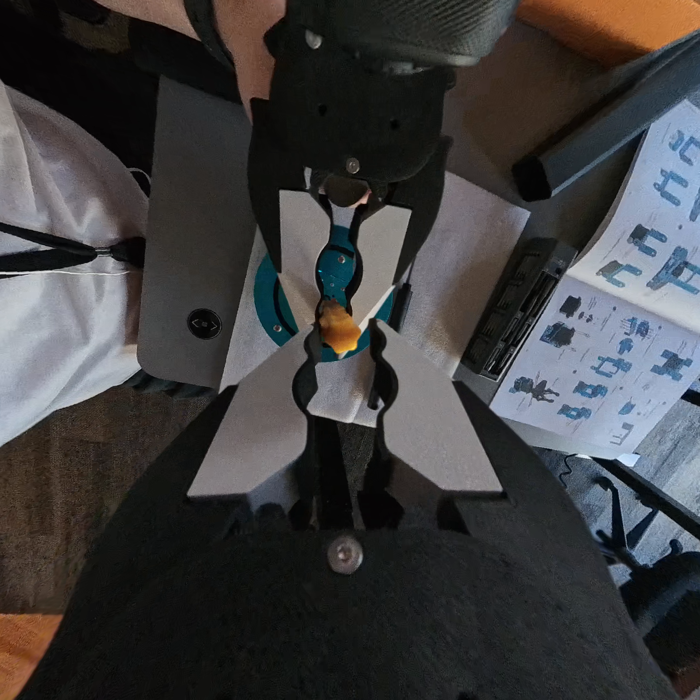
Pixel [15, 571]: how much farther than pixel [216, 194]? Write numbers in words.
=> nine hundred forty-eight millimetres
